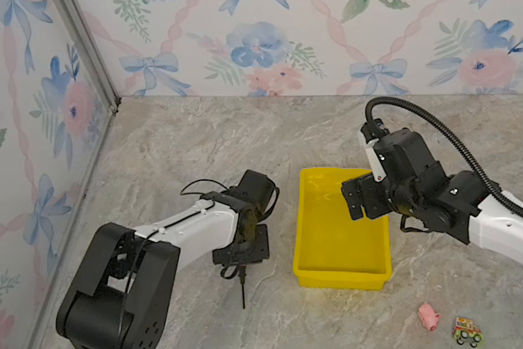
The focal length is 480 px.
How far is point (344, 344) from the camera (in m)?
0.853
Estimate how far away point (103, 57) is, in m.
1.158
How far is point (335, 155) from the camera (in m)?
1.116
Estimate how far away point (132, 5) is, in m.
1.053
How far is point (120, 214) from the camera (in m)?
1.020
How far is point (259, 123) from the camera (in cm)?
117.8
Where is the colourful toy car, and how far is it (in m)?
(463, 330), 0.840 m
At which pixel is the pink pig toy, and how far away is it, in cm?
(426, 314), 86.0 cm
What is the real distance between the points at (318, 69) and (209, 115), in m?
0.296
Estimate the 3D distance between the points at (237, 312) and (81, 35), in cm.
70.0
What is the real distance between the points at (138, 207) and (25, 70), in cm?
34.4
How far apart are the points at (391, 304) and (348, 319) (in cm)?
8.5
